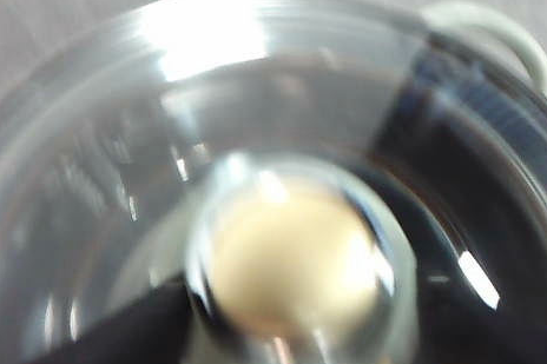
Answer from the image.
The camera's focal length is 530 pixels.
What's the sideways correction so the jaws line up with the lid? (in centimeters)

Left 0.8 centimetres

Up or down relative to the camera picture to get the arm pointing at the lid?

Up

